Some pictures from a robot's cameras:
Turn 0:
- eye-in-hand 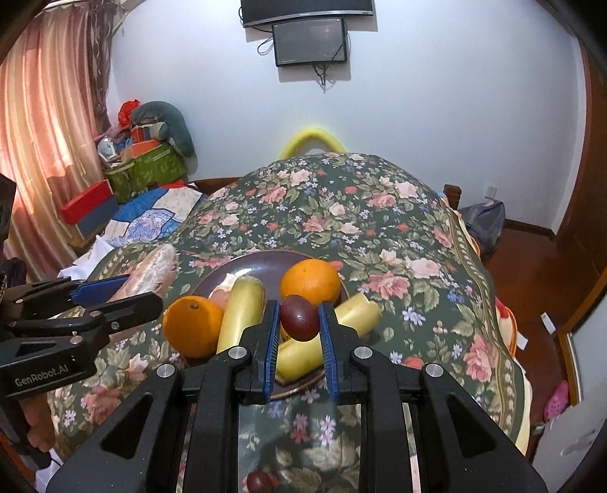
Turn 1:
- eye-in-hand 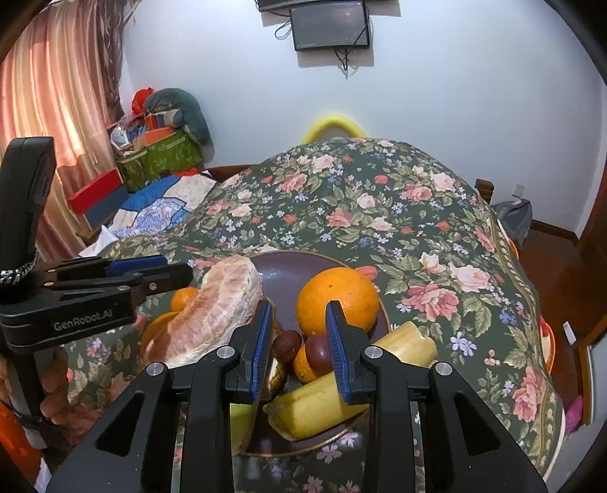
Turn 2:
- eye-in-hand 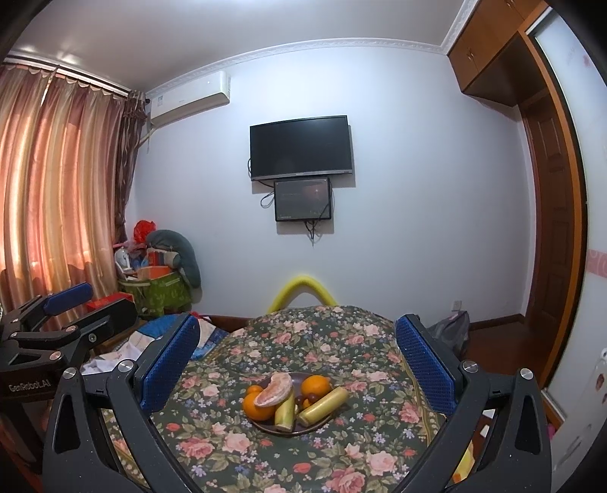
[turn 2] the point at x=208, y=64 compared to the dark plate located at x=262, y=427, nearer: The dark plate located at x=262, y=427
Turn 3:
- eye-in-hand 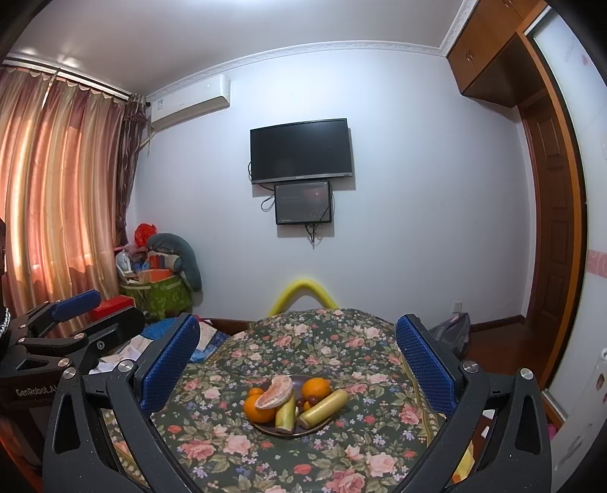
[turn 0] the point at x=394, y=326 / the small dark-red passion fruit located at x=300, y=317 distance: 16.3 centimetres
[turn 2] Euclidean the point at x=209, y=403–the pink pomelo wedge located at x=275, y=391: 17.5 centimetres
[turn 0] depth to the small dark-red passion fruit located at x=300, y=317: 10.9 centimetres
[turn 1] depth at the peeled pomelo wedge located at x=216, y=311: 12.7 centimetres
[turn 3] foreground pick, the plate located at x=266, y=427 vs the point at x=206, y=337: The plate located at x=266, y=427
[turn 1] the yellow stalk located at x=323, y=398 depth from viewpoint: 11.4 centimetres
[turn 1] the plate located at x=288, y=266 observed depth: 23.1 centimetres
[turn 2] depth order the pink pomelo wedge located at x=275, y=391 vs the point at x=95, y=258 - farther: The point at x=95, y=258
